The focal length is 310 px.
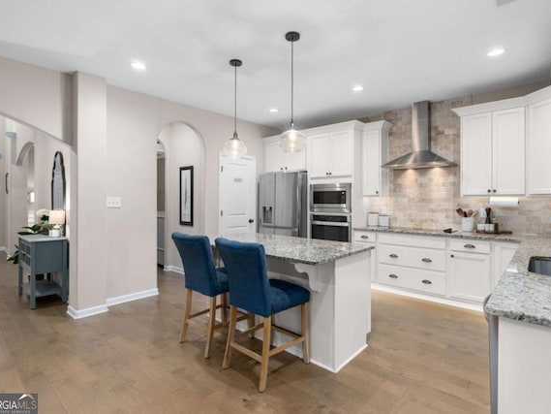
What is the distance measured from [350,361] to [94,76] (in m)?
3.85

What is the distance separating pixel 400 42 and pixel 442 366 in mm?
2678

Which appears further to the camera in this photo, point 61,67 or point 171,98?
point 171,98

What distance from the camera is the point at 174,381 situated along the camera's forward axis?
7.07 feet

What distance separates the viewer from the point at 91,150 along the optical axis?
3.45 meters

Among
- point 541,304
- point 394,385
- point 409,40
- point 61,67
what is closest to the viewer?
point 541,304

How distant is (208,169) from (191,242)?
2477mm

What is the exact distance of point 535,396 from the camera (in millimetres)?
826

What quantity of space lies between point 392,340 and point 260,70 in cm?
299

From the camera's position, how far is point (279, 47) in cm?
279

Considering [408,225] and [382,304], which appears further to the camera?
[408,225]

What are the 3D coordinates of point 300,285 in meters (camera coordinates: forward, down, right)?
(2.44, 0.63, 0.20)

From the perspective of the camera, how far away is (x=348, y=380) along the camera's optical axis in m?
2.14

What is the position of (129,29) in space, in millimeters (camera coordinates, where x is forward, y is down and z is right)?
(2537, -1445, -1189)

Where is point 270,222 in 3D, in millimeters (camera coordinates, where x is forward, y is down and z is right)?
(5217, 264, -76)

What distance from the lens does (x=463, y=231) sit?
381 cm

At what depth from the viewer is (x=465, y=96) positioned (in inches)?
155

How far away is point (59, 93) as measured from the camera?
338 centimetres

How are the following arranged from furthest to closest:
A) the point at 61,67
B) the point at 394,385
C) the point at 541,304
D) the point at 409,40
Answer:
the point at 61,67, the point at 409,40, the point at 394,385, the point at 541,304

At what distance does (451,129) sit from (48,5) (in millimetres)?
4425

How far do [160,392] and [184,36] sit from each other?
8.94 ft

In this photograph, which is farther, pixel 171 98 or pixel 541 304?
pixel 171 98

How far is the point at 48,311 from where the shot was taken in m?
3.53
